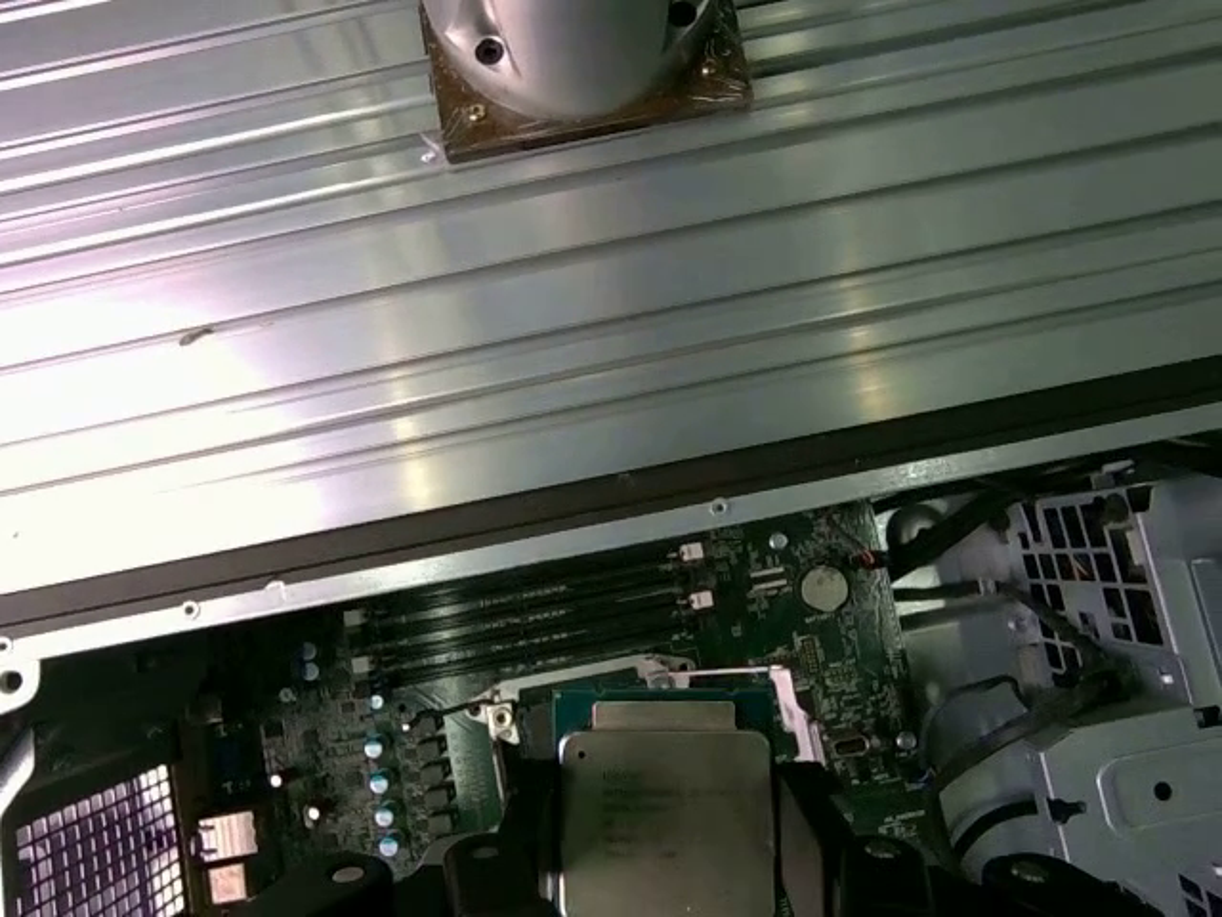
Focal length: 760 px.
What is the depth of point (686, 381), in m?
0.377
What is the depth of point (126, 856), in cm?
26.8
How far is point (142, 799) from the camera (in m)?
0.281
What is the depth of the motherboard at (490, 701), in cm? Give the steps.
True size: about 30.4 cm
Edge pixels: (201, 724), (905, 669)
Size in the image = sqrt((905 - 201)^2 + (724 - 669)^2) = 706 px
Distance from the camera = focal length * true size / size in the image = 760 * 30.4 / 706 = 32.7 cm
